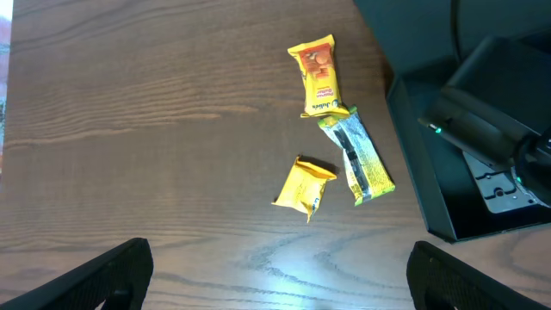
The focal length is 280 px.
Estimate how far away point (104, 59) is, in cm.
50.1
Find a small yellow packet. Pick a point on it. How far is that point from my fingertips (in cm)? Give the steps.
Where the fingertips would meet: at (275, 254), depth ≈ 9.5 cm
Small yellow packet: at (303, 189), depth ≈ 36.1 cm
Forward = object depth − fingertip depth = 36.1 − 9.5 = 26.6 cm
Right of the fingertips ≈ 3.4 cm
Down from the fingertips ≈ 1.1 cm
Total distance = √(forward² + right² + down²) = √(26.6² + 3.4² + 1.1²) = 26.8 cm
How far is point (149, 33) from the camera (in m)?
0.485
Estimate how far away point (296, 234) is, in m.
0.383
